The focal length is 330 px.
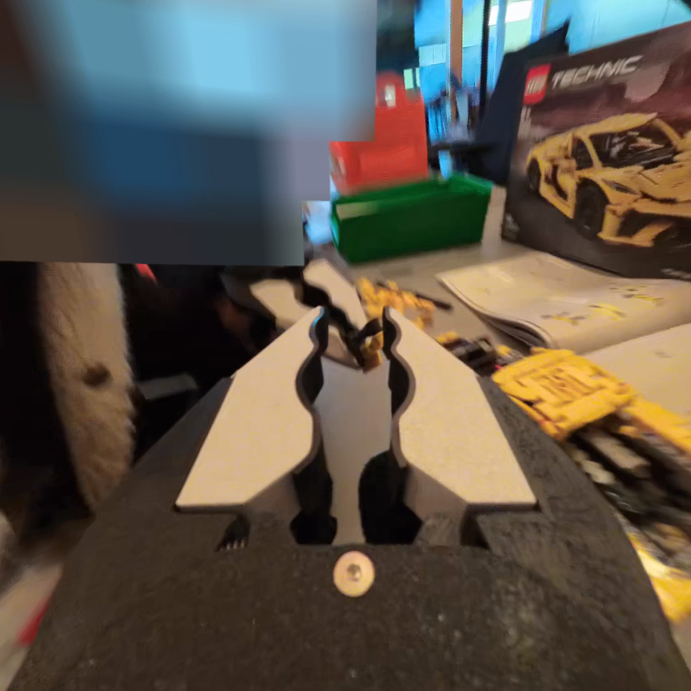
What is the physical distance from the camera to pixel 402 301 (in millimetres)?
475

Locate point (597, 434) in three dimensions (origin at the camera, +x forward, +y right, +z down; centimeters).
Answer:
(20.0, 15.9, 5.6)

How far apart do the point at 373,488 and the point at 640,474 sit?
0.16m

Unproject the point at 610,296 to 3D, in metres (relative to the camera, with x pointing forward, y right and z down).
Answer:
(0.351, 0.293, -0.054)

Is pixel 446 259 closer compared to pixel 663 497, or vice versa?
pixel 663 497

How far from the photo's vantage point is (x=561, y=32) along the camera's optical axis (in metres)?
1.00

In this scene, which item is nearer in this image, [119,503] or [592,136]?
[119,503]

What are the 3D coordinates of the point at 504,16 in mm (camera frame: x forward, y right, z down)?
(4879, 2423, -4957)

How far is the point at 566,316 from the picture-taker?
0.33 m

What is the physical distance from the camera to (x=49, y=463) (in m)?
0.23

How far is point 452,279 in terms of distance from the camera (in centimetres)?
51.0

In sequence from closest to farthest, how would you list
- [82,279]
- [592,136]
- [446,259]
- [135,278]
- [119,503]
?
[119,503] < [82,279] < [135,278] < [592,136] < [446,259]

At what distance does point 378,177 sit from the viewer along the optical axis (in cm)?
106.1

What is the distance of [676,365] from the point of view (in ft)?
0.86

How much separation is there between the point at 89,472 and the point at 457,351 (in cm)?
30.4

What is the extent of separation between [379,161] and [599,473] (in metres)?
1.08

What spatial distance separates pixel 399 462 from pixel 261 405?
0.124ft

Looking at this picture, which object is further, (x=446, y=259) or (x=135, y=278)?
(x=446, y=259)

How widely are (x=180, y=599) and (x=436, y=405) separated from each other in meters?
0.06

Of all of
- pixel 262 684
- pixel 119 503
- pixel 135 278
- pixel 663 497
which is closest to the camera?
pixel 262 684

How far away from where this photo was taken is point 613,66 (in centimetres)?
38.4

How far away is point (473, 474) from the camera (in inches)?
2.63
